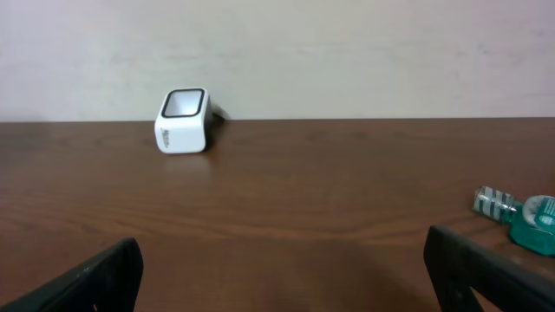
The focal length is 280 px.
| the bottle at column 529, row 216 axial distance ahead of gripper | 16.4 centimeters. |
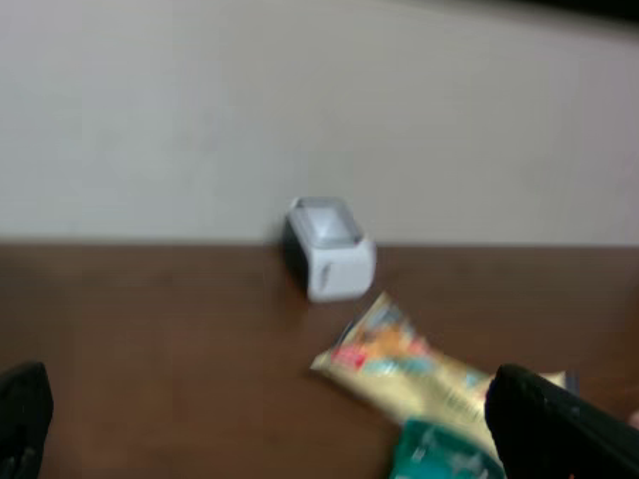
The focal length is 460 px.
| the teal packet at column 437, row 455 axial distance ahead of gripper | 14.7 centimeters. |
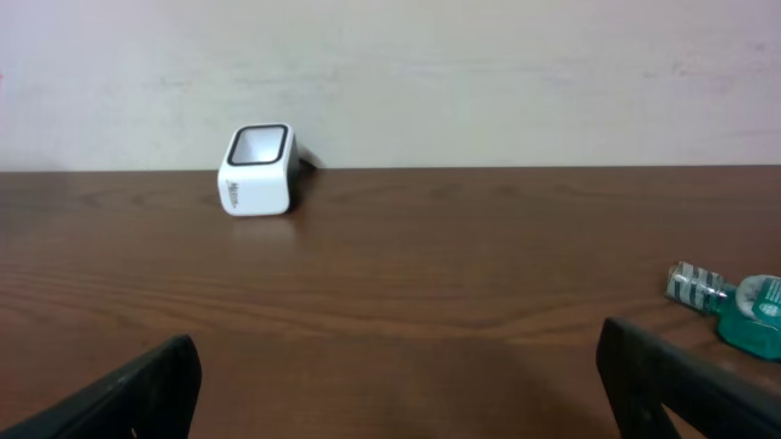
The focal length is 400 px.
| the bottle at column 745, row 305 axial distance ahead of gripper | 16.3 centimeters. |
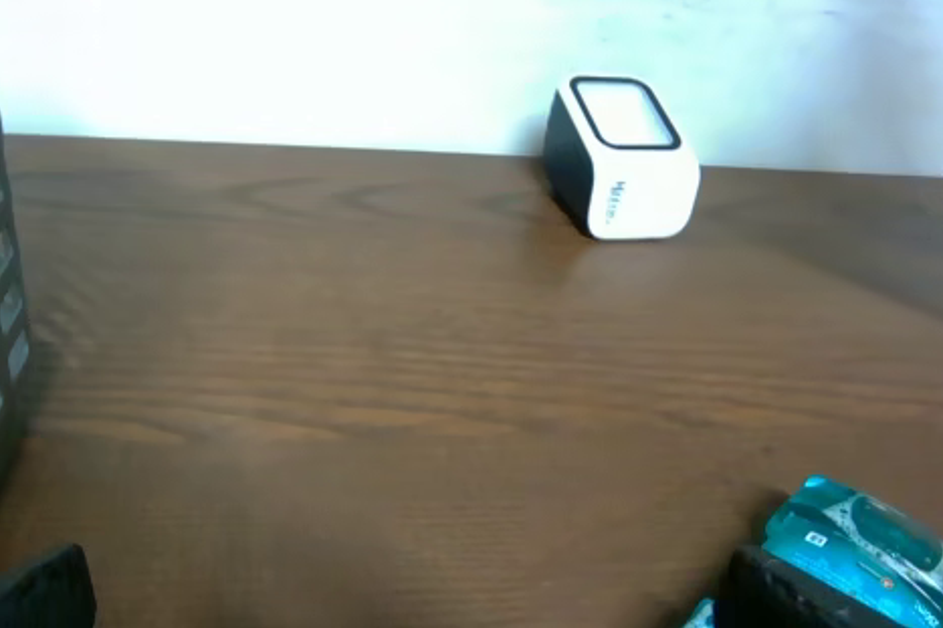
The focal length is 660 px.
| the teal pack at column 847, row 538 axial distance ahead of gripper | 9.1 centimeters. |
